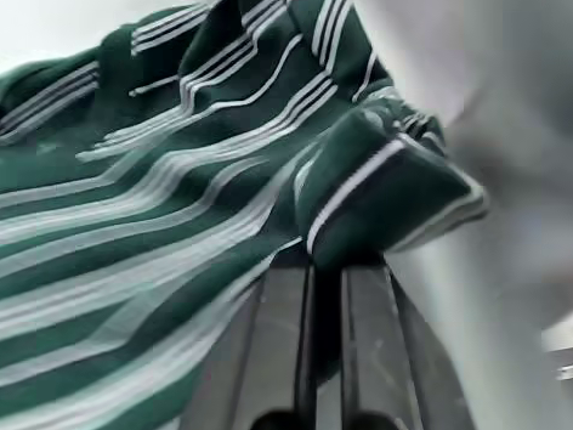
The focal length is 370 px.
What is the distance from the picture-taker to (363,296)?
0.067m

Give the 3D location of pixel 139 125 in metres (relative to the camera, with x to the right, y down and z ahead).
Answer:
(-0.071, -0.043, 0.184)

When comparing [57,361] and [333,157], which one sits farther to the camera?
[57,361]

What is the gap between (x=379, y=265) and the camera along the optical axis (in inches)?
2.87

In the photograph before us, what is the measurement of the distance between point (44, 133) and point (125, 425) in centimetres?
14.6

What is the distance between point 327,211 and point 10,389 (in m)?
0.115

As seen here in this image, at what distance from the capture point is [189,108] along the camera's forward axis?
17.7 centimetres

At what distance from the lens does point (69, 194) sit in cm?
16.0

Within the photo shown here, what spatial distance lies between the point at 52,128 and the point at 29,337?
108 millimetres

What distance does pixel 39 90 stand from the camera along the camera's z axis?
0.629 ft

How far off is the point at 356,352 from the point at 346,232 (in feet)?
0.079

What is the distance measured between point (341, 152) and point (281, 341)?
41 mm

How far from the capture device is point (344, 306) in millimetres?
66

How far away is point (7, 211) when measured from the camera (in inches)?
6.15

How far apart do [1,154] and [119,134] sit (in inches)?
2.04

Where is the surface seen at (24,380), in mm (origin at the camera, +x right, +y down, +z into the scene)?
(-80, 51, 121)

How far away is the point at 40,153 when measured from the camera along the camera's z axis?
180 millimetres

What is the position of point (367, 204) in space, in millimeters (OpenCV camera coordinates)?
(16, -2, 73)

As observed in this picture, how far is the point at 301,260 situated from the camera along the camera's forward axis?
0.077 meters
